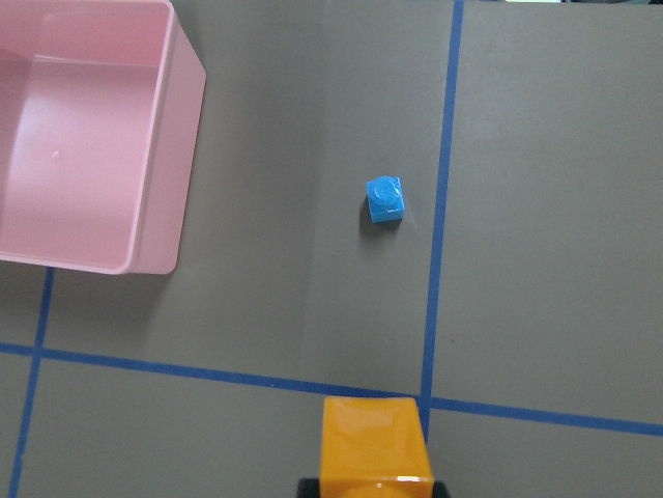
Question: Estimate the camera's range to pixel (145, 403). (Unit: mm)
Answer: approx. 468 mm

Question: depth from camera for pixel (194, 385)
(Unit: mm)
Answer: approx. 465 mm

Question: Where along the depth axis is pixel (526, 447), counting from the camera in mm?
Answer: approx. 423 mm

Question: How far back from the lens is pixel (67, 357) in mm?
Answer: approx. 484 mm

Question: What's the as-the-crow-flies distance from pixel (145, 403) to pixel (526, 447) in mm?
Answer: approx. 358 mm

